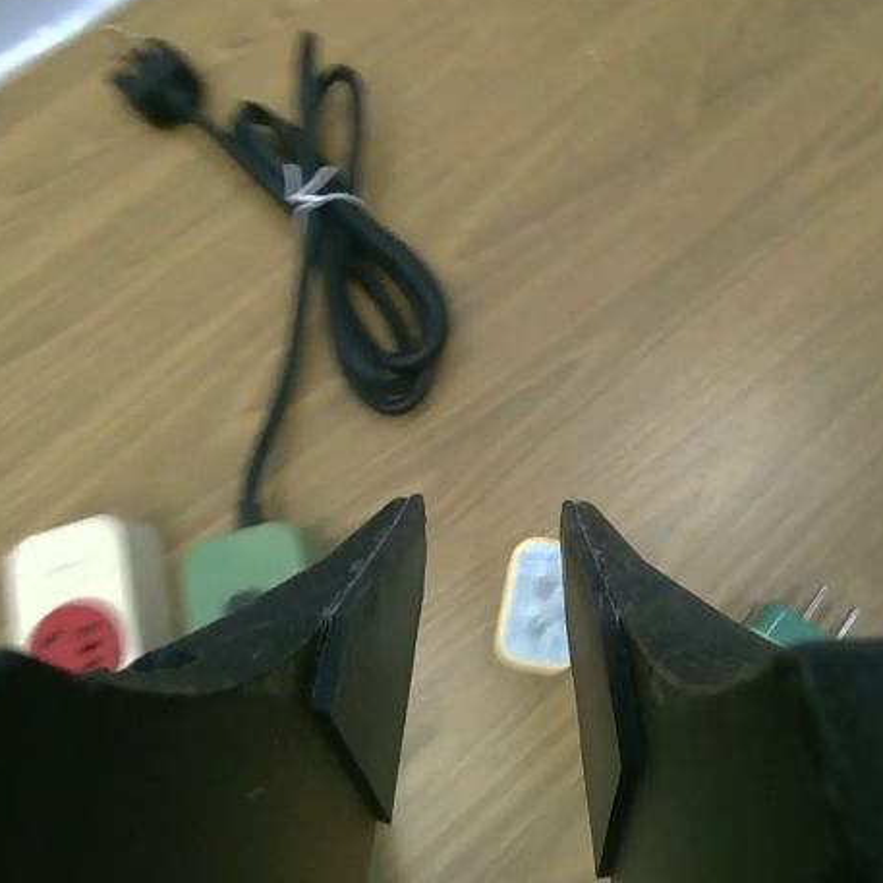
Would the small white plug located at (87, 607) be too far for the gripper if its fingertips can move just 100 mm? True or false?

True

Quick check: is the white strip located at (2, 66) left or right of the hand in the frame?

Left

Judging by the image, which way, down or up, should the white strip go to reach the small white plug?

Down

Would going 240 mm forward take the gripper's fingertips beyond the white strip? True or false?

False

